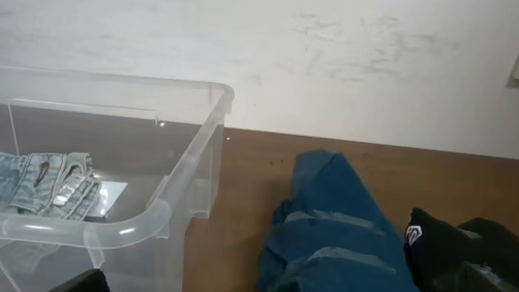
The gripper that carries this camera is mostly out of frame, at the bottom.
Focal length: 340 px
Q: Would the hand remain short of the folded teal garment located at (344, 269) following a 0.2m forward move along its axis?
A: No.
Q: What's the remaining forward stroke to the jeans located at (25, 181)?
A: Around 0.229m.
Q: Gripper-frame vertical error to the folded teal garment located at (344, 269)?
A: 0.091m down.
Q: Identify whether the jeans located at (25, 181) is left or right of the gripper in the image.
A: Left.
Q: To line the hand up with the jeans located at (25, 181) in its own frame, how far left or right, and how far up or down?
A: 0.251m left and 0.086m down.
